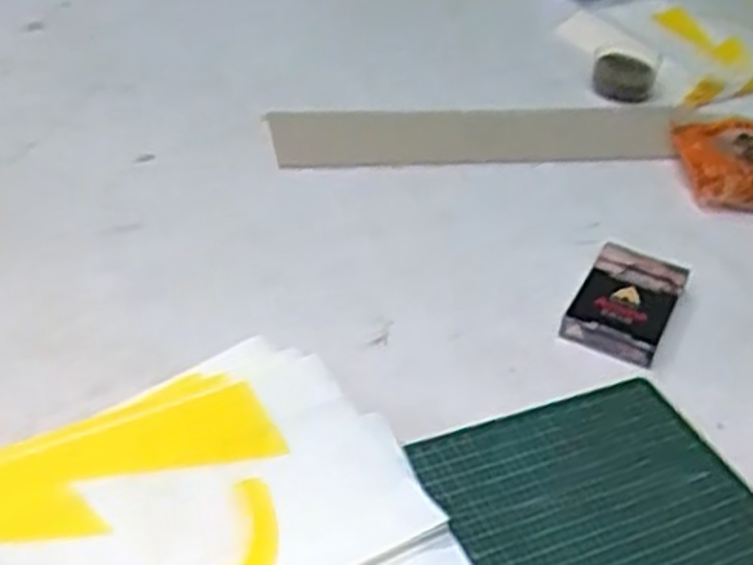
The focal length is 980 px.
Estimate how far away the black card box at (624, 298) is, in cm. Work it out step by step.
Opposite edges: (641, 252), (603, 353)
True size ≈ 7.0 cm
Size in the image = sqrt((641 - 603)^2 + (353 - 252)^2) = 108 px
Depth = focal length * true size / size in the image = 980 * 7.0 / 108 = 63.5 cm
